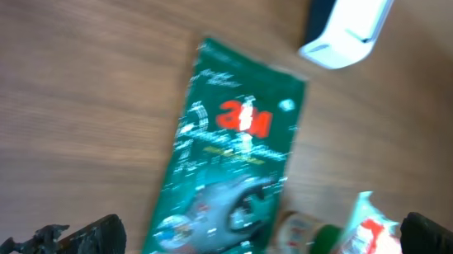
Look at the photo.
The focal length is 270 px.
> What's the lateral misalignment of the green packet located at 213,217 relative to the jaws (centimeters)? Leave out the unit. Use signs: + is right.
-5.3
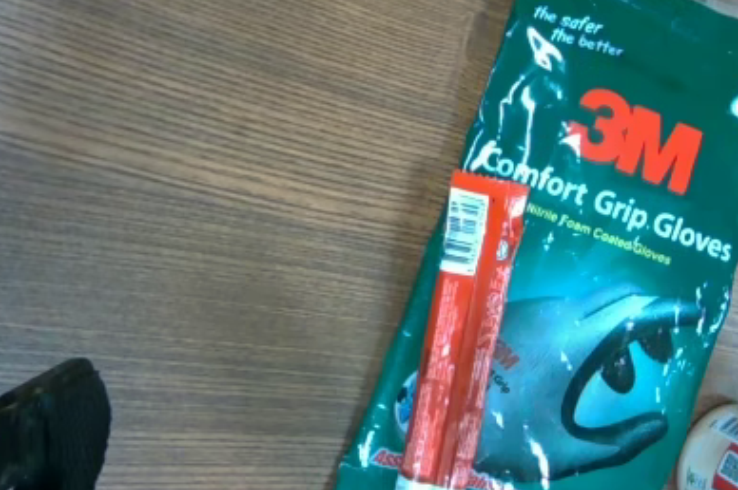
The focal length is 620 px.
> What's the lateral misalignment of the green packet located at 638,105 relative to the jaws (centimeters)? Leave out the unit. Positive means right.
+8.8
